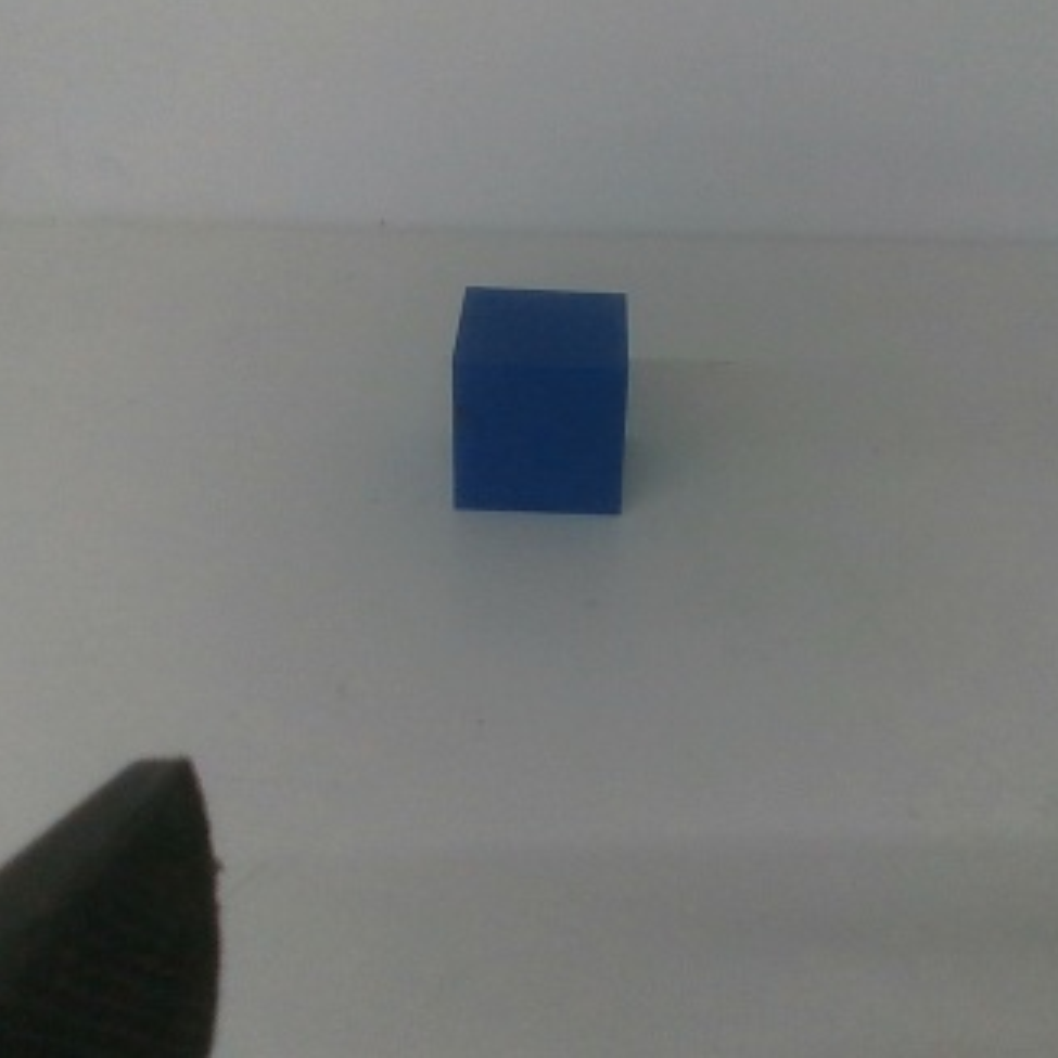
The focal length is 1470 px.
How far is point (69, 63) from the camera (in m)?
0.58
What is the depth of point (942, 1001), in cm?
29.6
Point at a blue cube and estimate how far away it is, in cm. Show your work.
Location: (538, 340)
Opposite edges: (535, 508), (543, 290)
Span in pixels = √((543 - 535)² + (508 - 290)²) = 218 px
True span ≈ 6.7 cm
Distance from the camera = focal length × true span / span in pixels = 1470 × 6.7 / 218 = 45.2 cm
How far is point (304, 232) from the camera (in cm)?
62.1
